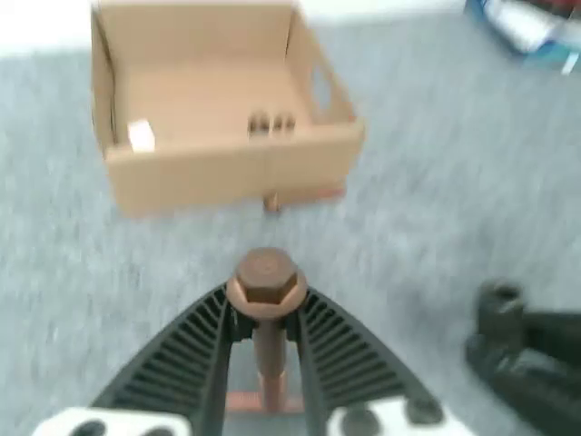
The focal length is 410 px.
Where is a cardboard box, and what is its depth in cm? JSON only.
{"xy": [222, 106], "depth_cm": 40.5}
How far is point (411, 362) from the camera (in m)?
0.291
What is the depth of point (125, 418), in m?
0.072
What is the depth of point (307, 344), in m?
0.099
